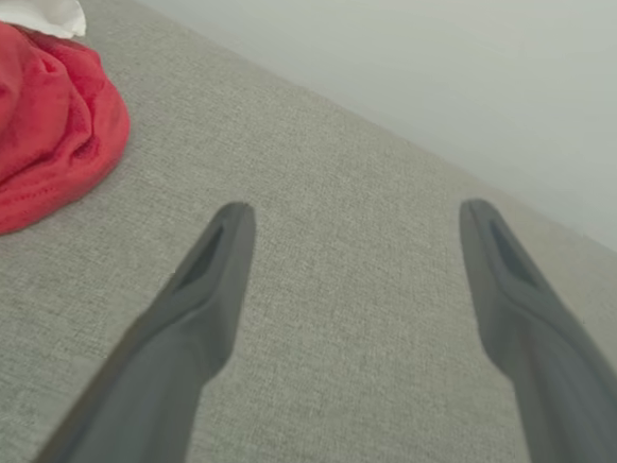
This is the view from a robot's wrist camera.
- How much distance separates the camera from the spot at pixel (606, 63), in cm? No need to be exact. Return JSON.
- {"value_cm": 55}
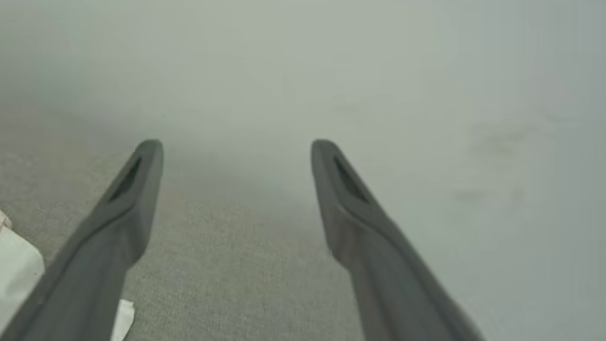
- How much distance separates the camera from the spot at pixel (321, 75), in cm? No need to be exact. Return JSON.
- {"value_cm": 48}
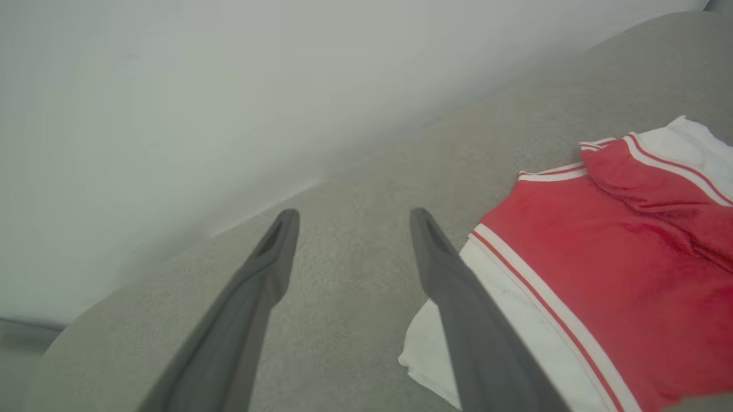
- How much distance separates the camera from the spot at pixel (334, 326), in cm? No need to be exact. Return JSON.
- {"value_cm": 24}
